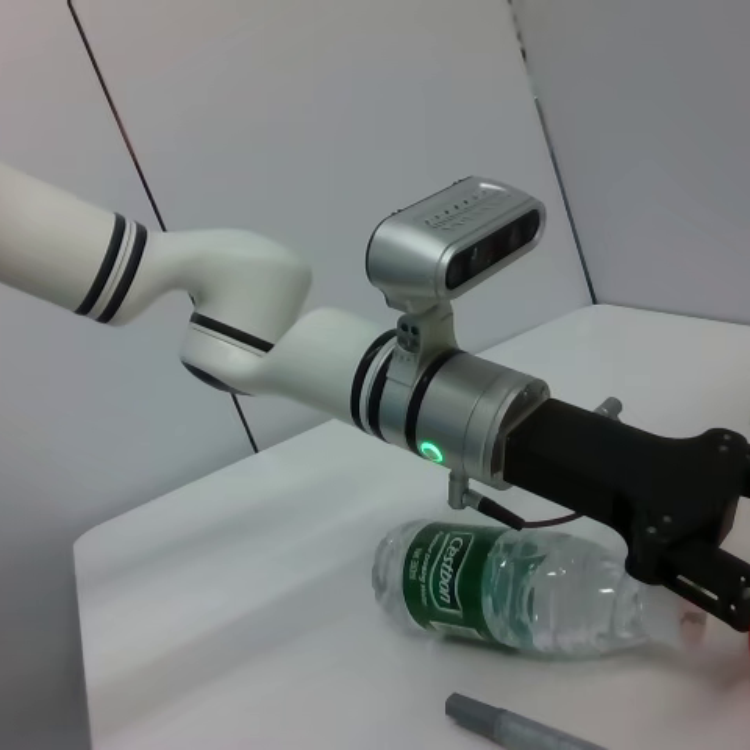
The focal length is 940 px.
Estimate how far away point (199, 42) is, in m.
0.876
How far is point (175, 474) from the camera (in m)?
0.948
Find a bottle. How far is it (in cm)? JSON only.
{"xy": [533, 589], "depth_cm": 46.0}
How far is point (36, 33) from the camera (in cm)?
83.4
